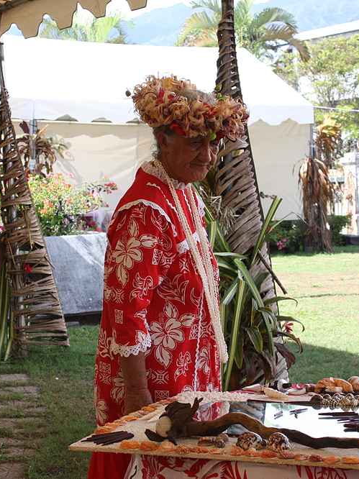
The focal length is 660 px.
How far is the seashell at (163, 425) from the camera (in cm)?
162.2
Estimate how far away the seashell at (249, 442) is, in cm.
154.7
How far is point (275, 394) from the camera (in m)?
2.00
